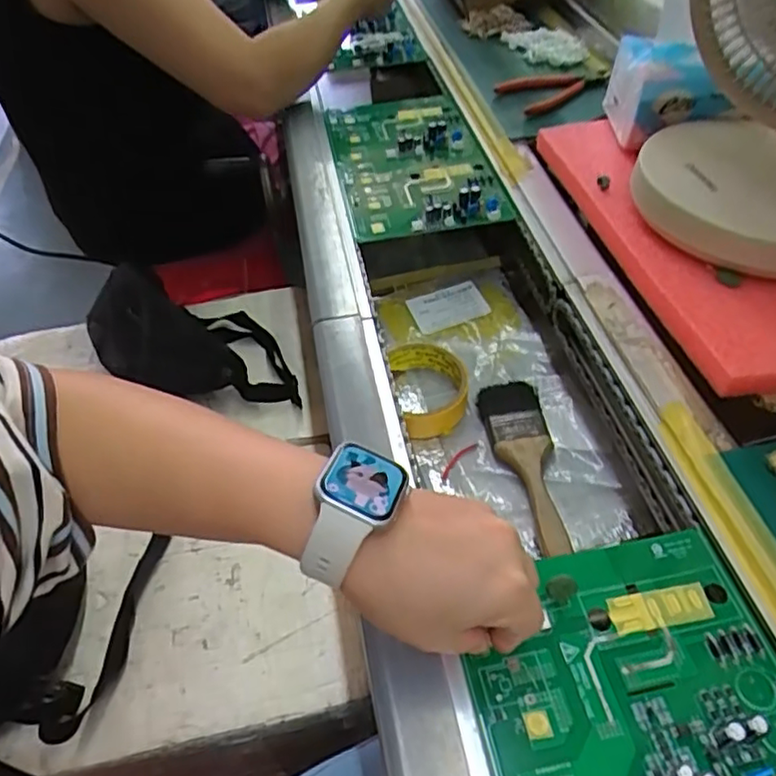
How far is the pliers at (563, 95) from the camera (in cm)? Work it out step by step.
Edge pixels: (493, 89), (608, 77)
Actual span across the line of sight ≈ 14.3 cm
Span in the image = √((608 - 493)² + (89 - 77)²) = 116 px
Focal length ≈ 630 px
Distance from the camera = focal length × actual span / span in the image = 630 × 14.3 / 116 = 77.7 cm
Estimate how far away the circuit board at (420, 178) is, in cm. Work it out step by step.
Edge pixels: (337, 177), (485, 154)
Actual span across the line of sight ≈ 16.7 cm
Span in the image = √((485 - 337)² + (177 - 154)²) = 150 px
Distance from the camera = focal length × actual span / span in the image = 630 × 16.7 / 150 = 70.1 cm
